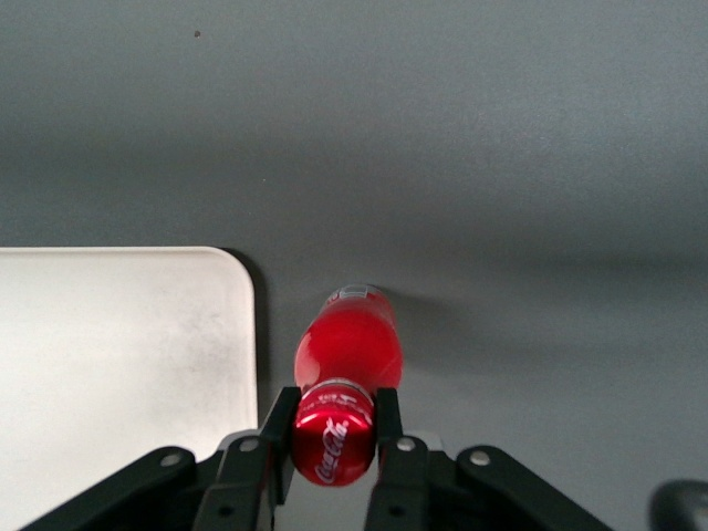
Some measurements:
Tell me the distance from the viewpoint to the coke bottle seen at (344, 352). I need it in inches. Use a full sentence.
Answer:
The estimated depth of the coke bottle seen at (344, 352) from the camera is 6.5 in.
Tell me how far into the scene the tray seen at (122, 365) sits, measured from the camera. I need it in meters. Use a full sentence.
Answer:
The tray seen at (122, 365) has a depth from the camera of 0.304 m.
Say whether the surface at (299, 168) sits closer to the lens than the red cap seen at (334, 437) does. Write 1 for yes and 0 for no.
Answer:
0
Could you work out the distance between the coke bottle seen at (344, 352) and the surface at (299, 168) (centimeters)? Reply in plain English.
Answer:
Straight-line distance, the coke bottle seen at (344, 352) to the surface at (299, 168): 16.5 cm.
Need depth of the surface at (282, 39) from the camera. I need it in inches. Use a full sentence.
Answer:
The surface at (282, 39) sits 11.3 in from the camera.
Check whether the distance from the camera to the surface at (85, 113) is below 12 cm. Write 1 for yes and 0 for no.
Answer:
0
